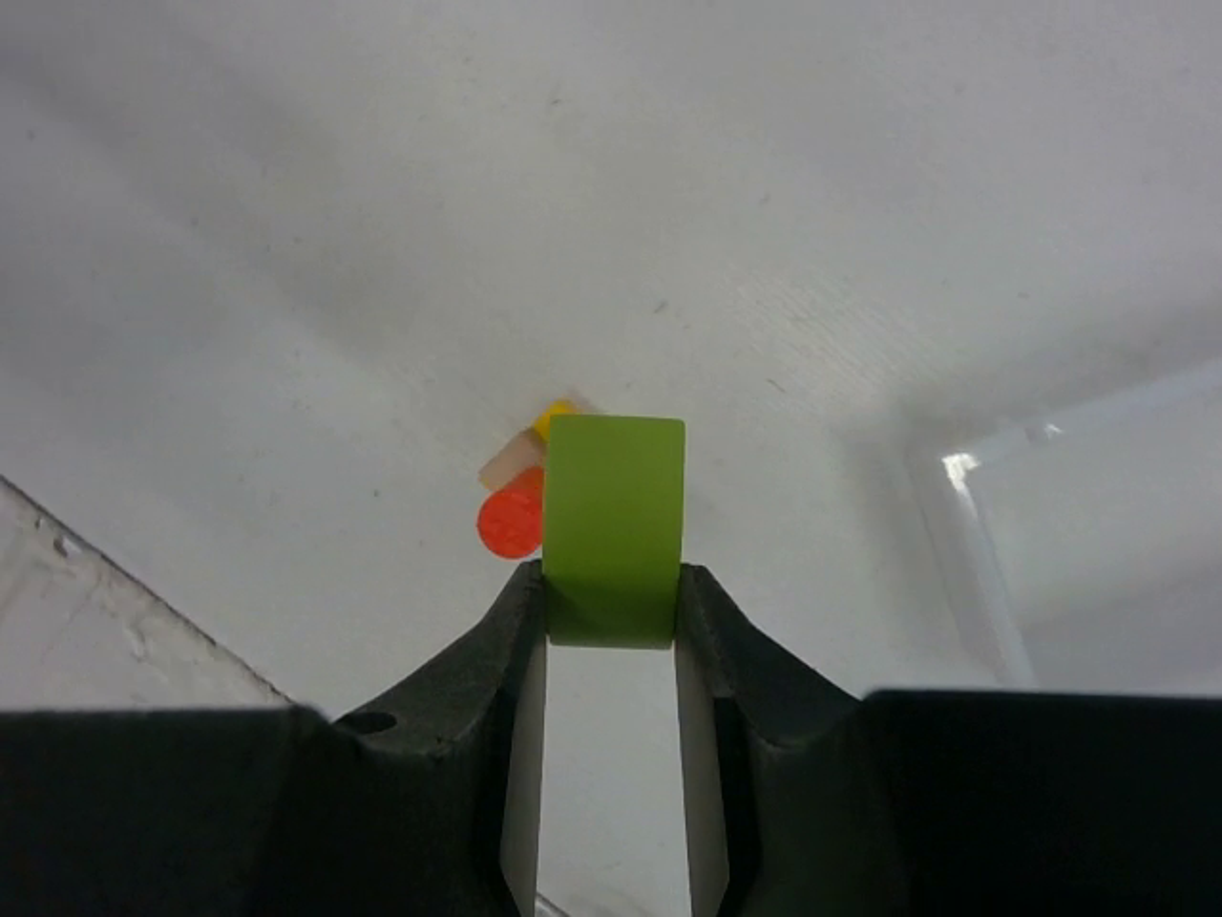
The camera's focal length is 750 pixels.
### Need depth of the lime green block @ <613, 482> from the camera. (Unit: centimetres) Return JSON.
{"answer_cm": 11.9}

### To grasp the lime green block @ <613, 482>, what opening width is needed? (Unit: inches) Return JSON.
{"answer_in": 0.9}

